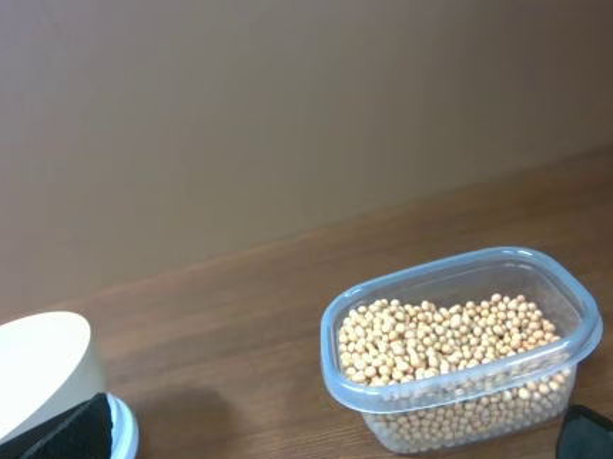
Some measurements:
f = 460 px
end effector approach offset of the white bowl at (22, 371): 8.7 inches
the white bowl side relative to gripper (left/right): left
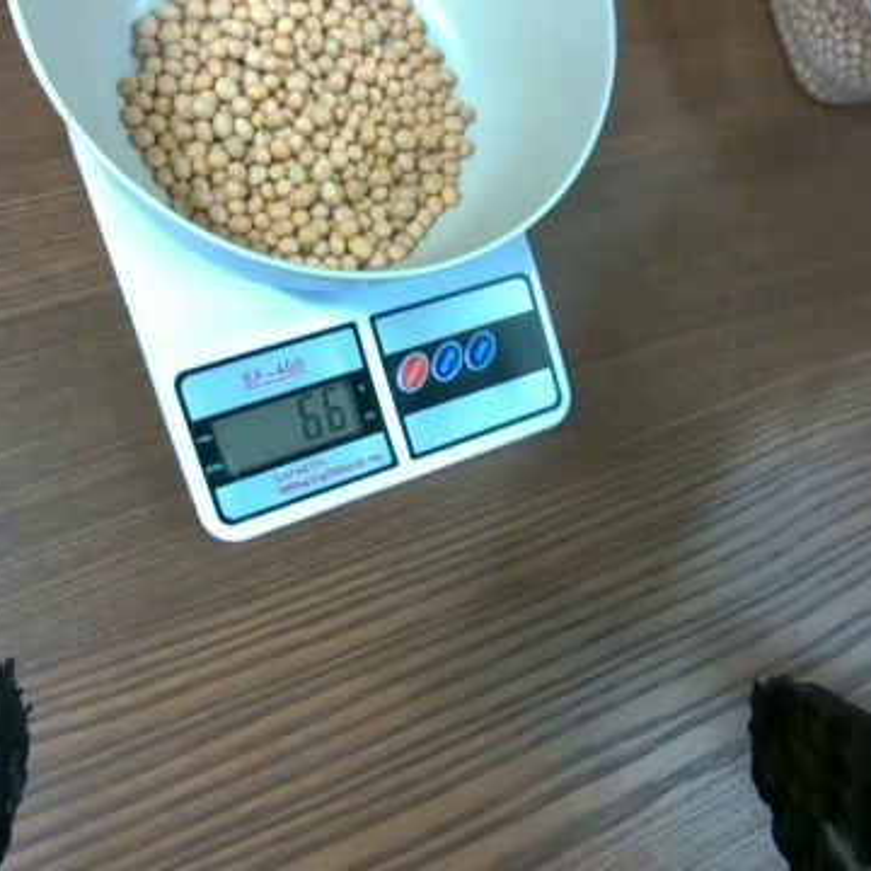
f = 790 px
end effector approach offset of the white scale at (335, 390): 7.6 inches
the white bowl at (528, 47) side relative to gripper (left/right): right
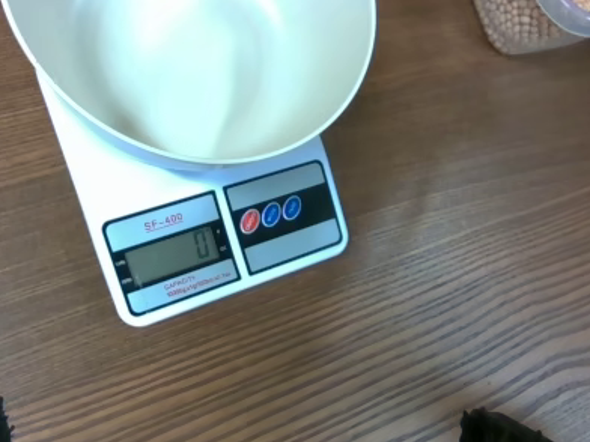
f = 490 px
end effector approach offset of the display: 7.2 inches
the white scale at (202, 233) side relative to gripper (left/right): left
